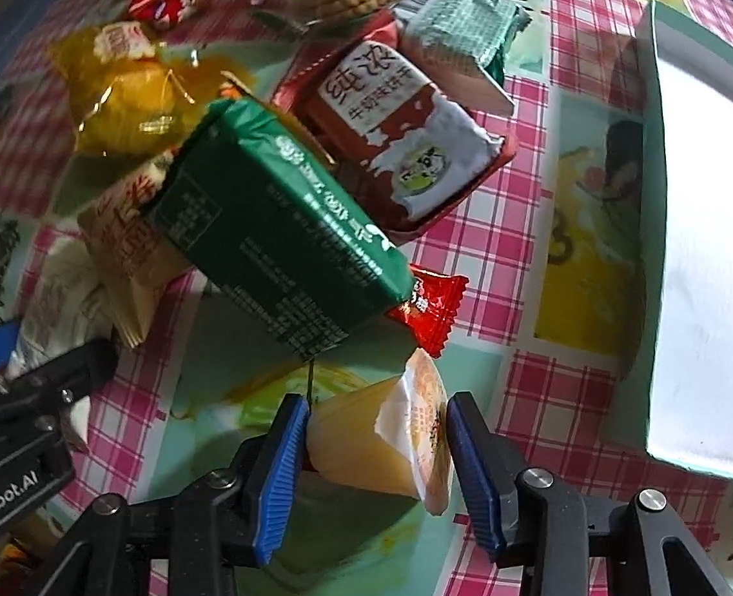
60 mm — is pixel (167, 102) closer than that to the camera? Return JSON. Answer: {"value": false}
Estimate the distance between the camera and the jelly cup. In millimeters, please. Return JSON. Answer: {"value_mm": 90}
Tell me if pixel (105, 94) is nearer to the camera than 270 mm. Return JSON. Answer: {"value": true}
